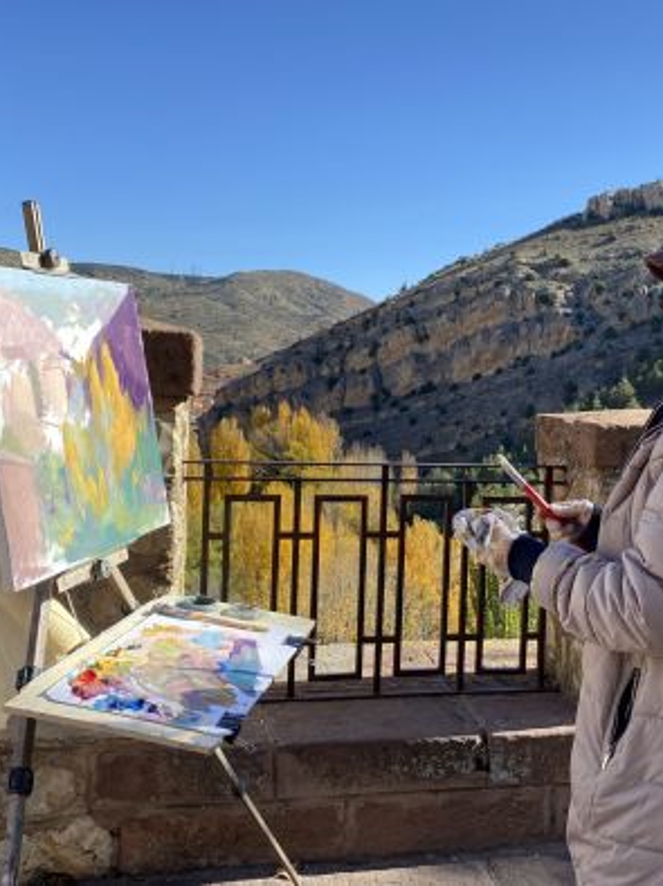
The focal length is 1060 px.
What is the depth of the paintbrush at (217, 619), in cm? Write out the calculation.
Edges: (159, 609), (268, 629)
Physical size across the view ≈ 29.7 cm
Apparent size = √((268 − 159)² + (629 − 609)²) = 111 px
Depth = focal length × physical size / apparent size = 1060 × 29.7 / 111 = 283.6 cm
